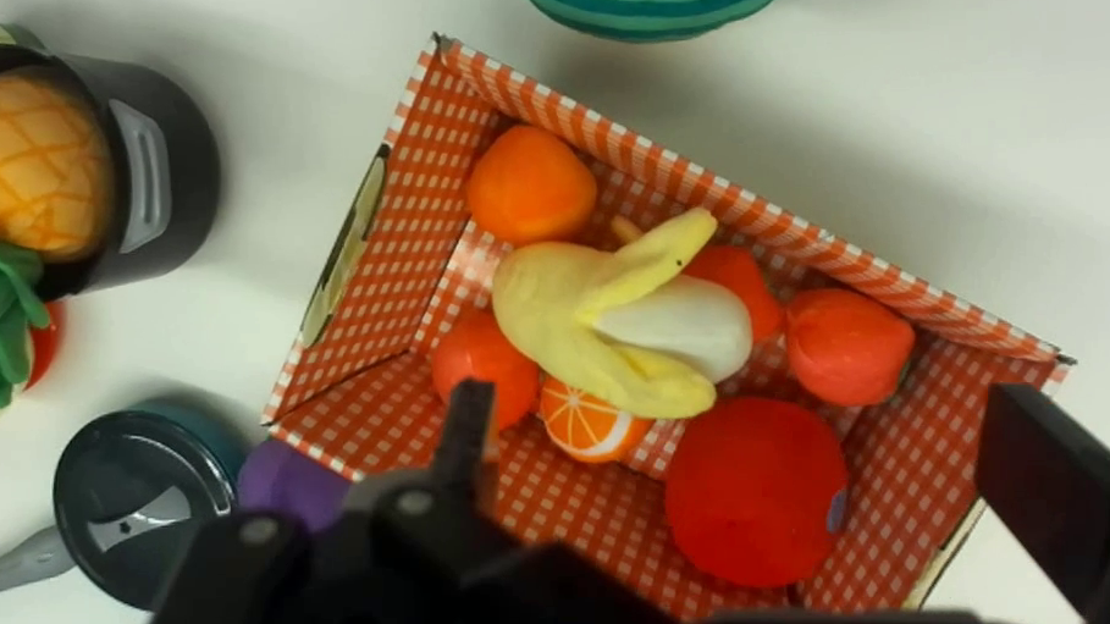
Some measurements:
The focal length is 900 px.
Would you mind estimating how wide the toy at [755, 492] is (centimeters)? Around 7.9 cm.
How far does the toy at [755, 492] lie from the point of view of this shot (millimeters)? Around 395 mm.
